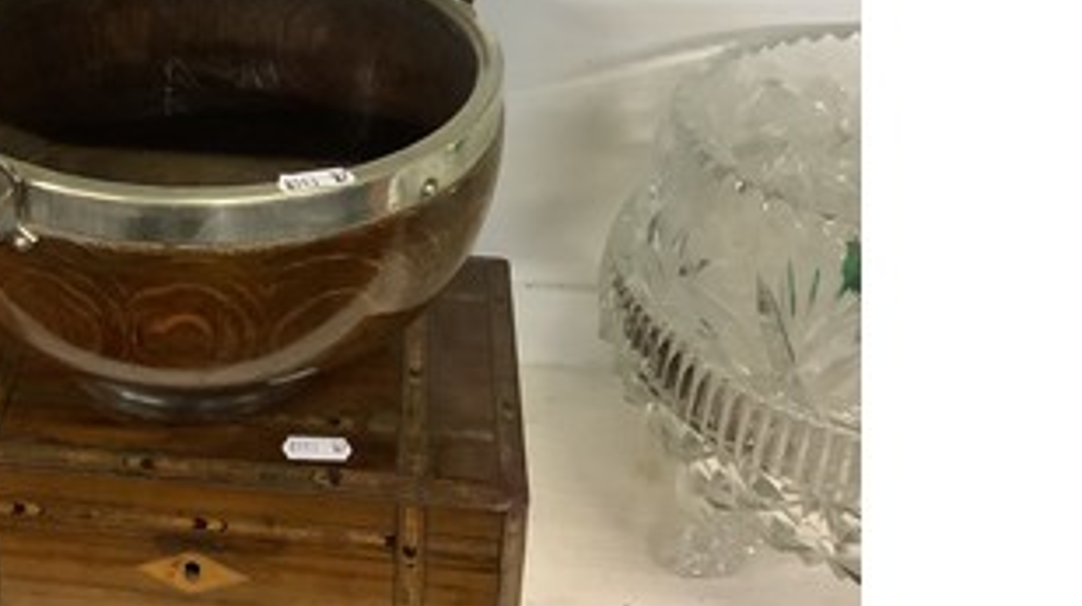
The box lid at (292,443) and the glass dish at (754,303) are two hundred eighteen millimetres apart.
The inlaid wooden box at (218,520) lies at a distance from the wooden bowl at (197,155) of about one hundred sixty-nine millimetres.
